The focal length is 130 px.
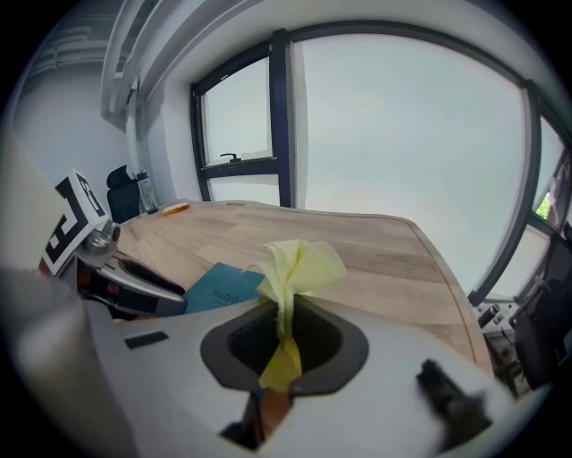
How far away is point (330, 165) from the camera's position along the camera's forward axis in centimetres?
71.5

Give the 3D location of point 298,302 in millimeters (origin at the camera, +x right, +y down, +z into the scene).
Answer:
(8, 52, 89)

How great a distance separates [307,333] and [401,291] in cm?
16.0

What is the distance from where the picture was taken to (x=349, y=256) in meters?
0.227

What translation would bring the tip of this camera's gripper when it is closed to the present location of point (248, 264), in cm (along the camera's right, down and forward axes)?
(-6.1, 0.8, 11.6)

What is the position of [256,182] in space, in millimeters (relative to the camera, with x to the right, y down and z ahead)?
(-236, -339, 945)

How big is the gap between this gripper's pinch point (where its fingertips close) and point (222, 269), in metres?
0.131

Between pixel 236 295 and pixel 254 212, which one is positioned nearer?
pixel 236 295

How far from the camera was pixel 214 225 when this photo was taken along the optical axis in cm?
37.9

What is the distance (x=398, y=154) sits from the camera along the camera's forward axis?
522 mm

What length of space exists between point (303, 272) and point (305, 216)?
315 mm

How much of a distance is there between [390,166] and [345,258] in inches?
26.39

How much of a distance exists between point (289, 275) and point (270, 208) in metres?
0.405

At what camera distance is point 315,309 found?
0.258 ft

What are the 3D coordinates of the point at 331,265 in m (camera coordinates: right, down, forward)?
(0.036, 0.030, 0.107)

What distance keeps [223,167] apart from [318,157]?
29.79 inches

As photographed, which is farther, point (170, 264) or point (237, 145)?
point (237, 145)

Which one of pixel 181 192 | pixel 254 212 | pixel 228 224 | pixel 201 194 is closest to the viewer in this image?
pixel 228 224

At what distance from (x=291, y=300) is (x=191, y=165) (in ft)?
4.750

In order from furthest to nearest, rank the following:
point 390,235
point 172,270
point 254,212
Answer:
point 254,212, point 390,235, point 172,270

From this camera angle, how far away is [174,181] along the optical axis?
93.3cm

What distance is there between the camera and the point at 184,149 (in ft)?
3.036

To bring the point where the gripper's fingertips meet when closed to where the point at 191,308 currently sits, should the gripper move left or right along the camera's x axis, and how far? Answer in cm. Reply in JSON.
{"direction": "left", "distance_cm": 11.3}

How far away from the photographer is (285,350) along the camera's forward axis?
0.095 m

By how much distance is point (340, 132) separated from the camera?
61.2 cm

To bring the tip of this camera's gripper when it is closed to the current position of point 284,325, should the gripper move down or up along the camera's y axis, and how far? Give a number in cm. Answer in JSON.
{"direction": "down", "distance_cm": 2.2}

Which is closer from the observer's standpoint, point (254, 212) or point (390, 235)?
point (390, 235)
